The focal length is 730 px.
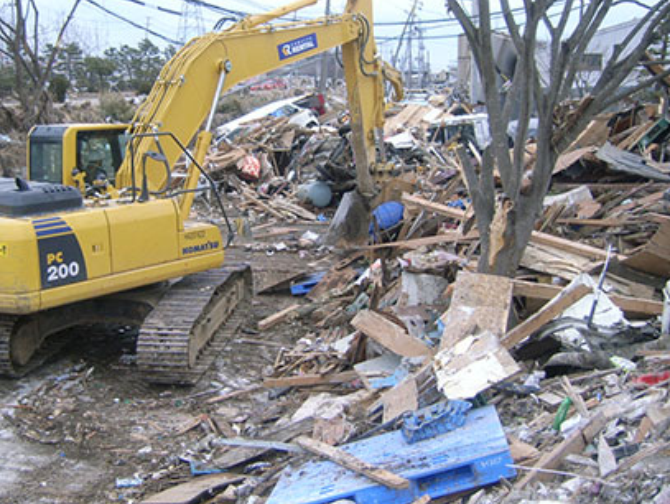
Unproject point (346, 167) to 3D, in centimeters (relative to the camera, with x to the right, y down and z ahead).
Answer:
(23, -179, 1543)

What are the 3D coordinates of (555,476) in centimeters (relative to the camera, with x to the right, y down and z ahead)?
(107, 110, 378)

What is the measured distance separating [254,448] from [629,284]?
3.84 meters

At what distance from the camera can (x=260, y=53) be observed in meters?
8.71

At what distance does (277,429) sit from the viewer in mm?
5585

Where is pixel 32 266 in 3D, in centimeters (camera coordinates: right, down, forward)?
(-263, 12, 622)

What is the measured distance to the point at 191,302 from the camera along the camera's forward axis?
7.30 m

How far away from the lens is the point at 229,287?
8.31 meters

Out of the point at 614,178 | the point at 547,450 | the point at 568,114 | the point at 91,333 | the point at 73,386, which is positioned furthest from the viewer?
the point at 614,178

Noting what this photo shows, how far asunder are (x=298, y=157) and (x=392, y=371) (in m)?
14.2

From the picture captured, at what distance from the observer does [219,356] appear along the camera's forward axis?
771 cm

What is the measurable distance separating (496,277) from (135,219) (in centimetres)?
343

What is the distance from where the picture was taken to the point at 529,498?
11.8ft

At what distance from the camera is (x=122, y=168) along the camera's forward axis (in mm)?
7845

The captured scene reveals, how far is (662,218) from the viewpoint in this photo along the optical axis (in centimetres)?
879

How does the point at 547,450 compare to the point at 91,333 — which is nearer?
the point at 547,450

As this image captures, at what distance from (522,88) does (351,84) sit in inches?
218

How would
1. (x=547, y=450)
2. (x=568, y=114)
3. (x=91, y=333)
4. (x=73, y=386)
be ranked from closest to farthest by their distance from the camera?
(x=547, y=450)
(x=568, y=114)
(x=73, y=386)
(x=91, y=333)

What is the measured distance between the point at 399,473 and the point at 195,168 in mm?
4700

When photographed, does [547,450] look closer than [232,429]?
Yes

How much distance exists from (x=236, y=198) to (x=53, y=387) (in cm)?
1096

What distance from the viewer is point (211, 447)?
19.0 feet

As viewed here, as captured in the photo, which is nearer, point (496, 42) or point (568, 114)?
point (568, 114)
